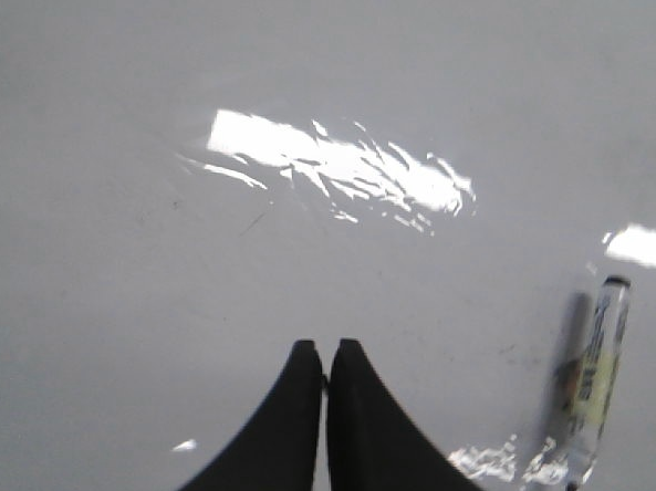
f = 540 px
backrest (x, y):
backrest not found
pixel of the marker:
x=592, y=389
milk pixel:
can't see any milk
